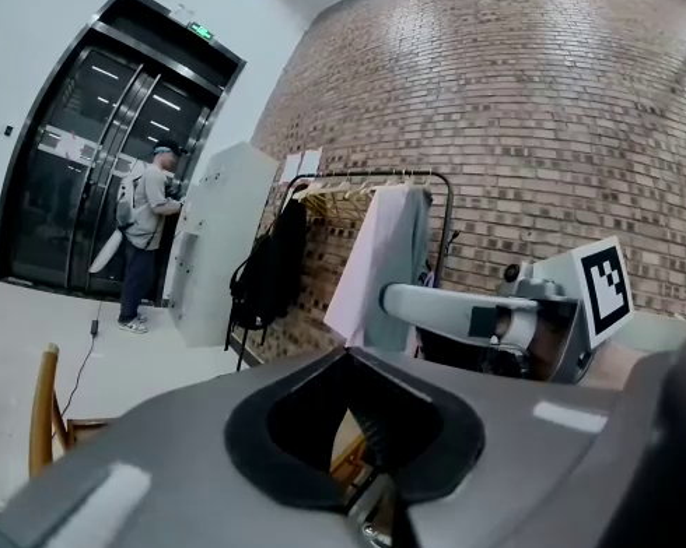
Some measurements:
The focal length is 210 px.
Does the point at column 454, row 188 appear closer to the camera than the point at column 331, row 56 in this picture?
[A] Yes
[B] No
A
Does the point at column 445, row 106 appear closer to the camera than the point at column 535, row 315 in this picture?
[A] No
[B] Yes
A
Does the point at column 248, row 66 appear closer to the camera than the point at column 156, row 160 in this picture?
[A] Yes
[B] No
B
How far is the point at column 156, row 160 to the point at column 248, row 66?
[A] 1.92 m
[B] 3.59 m
A
If I'm looking through this camera, how far away is the point at column 213, row 188?
[A] 1.65 m
[B] 3.37 m
A
Let me check the distance from the point at column 213, row 188 to the point at column 331, row 56.
[A] 0.99 m
[B] 0.49 m
[C] 1.97 m
[D] 3.93 m
C
